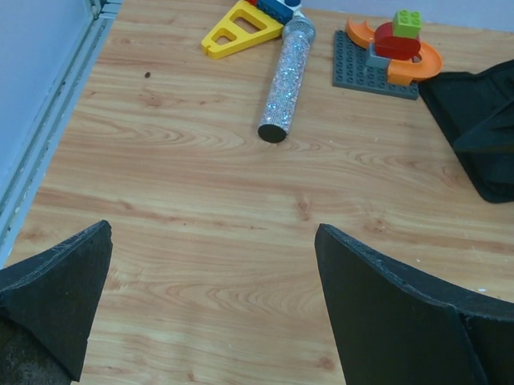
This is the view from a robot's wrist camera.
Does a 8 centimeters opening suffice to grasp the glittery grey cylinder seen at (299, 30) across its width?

yes

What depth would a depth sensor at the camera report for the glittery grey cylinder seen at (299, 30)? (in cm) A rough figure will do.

54 centimeters

